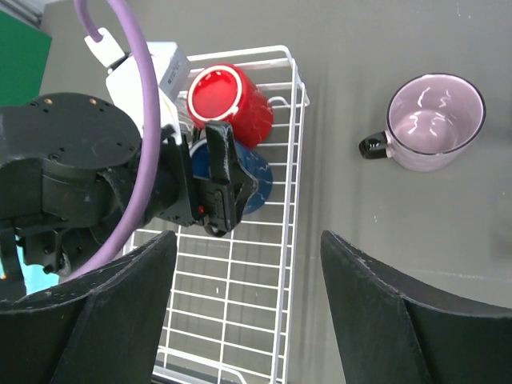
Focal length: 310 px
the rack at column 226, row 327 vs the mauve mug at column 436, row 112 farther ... the rack
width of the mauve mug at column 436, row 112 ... 87 mm
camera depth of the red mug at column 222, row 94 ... 359 mm
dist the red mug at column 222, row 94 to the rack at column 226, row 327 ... 317 mm
